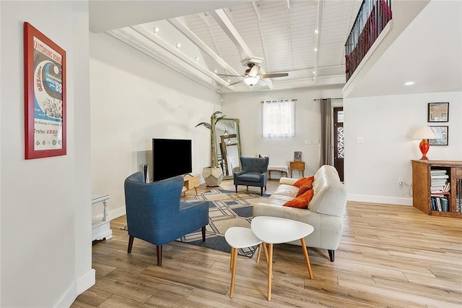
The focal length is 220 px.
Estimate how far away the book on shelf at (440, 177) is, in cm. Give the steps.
Opposite edges: (430, 176), (448, 176)
Physical size ≈ 30.8 cm
Apparent size = 448 - 430 = 18 px
Depth = focal length * physical size / apparent size = 220 * 30.8 / 18 = 376.4 cm
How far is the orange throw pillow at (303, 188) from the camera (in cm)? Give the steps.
Opposite edges: (295, 195), (312, 185)
Physical size ≈ 27.0 cm
Apparent size = sqrt((312 - 295)^2 + (195 - 185)^2) = 20 px
Depth = focal length * physical size / apparent size = 220 * 27.0 / 20 = 297.0 cm
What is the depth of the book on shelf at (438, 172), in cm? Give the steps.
Opposite edges: (430, 172), (446, 172)
Physical size ≈ 28.9 cm
Apparent size = 446 - 430 = 16 px
Depth = focal length * physical size / apparent size = 220 * 28.9 / 16 = 397.4 cm
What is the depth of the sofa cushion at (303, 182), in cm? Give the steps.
Opposite edges: (294, 182), (313, 182)
Physical size ≈ 33.4 cm
Apparent size = 313 - 294 = 19 px
Depth = focal length * physical size / apparent size = 220 * 33.4 / 19 = 386.7 cm
